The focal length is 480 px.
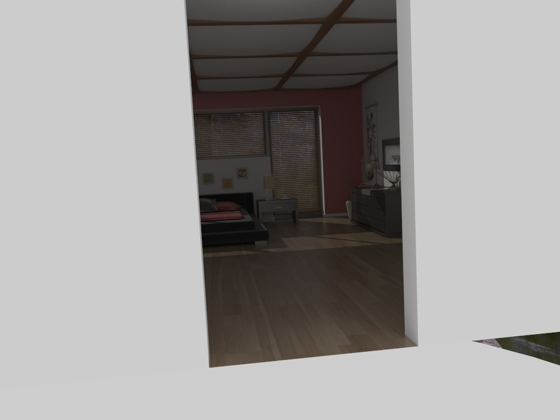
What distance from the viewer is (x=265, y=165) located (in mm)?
8897

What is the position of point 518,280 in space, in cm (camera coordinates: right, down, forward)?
(140, 42, 285)

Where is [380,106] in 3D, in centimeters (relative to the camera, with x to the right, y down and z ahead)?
(168, -173, 814)

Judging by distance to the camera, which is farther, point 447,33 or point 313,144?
point 313,144

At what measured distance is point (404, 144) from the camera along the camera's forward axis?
2.82m

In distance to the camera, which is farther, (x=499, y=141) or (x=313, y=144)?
(x=313, y=144)

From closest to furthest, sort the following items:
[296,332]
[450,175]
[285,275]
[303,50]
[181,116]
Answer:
[181,116], [450,175], [296,332], [285,275], [303,50]

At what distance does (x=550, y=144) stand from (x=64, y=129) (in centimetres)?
267

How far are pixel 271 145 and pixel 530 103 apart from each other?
21.8ft

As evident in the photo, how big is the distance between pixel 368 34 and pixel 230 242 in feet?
10.3

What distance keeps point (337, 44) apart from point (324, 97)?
12.2 ft

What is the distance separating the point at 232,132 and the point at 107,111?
21.8 ft

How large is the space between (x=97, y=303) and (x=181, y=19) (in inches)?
60.4

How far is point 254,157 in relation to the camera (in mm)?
8858

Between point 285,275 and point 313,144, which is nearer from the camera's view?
point 285,275

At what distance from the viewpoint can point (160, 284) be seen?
2.58 metres

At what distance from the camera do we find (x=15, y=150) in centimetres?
242

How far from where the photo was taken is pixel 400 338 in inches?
116

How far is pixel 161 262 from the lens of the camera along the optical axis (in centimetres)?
257

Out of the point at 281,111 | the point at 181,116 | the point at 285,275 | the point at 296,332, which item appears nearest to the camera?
the point at 181,116

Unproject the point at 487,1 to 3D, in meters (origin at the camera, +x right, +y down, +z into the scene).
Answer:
(1.14, -1.15, 2.67)

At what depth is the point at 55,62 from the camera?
2411 mm

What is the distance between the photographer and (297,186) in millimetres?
9295
